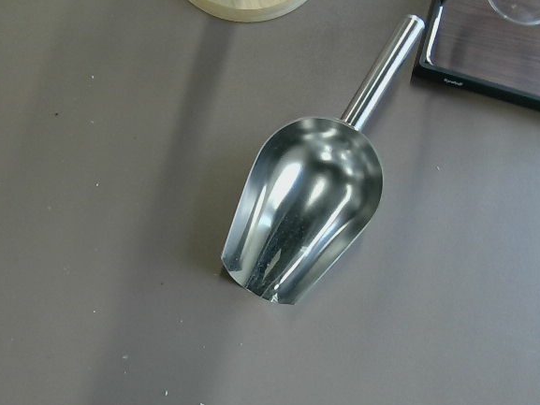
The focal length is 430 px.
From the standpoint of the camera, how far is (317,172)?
333 millimetres

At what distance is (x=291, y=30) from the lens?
37.1 centimetres

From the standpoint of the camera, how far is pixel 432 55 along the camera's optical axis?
0.362 meters

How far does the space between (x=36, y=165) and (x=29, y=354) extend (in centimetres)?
15.0

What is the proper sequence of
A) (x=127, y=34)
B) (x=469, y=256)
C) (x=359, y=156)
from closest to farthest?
(x=359, y=156)
(x=469, y=256)
(x=127, y=34)

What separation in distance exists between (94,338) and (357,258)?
214 millimetres

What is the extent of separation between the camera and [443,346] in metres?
0.335

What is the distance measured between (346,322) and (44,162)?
27.6 cm

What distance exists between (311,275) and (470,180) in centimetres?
15.4

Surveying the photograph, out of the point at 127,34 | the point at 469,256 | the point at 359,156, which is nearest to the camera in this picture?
the point at 359,156

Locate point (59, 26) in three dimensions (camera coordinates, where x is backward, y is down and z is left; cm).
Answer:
(-37.1, -15.0, 17.9)

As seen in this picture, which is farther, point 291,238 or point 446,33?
point 446,33

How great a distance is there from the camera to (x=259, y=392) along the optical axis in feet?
1.086

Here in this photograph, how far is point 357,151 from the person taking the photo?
316mm

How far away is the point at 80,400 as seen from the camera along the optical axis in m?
0.330

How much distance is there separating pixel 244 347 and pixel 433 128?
0.770 ft

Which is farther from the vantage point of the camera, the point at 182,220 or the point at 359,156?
the point at 182,220

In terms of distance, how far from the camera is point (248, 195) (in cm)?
32.3

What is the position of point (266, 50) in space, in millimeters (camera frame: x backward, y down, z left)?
(-369, -129, 3)

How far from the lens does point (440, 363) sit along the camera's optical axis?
13.13 inches

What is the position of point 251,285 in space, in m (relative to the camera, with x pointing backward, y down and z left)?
(-0.333, 0.064, 0.014)

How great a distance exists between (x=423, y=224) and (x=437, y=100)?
0.344ft

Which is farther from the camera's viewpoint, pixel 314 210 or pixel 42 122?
pixel 42 122
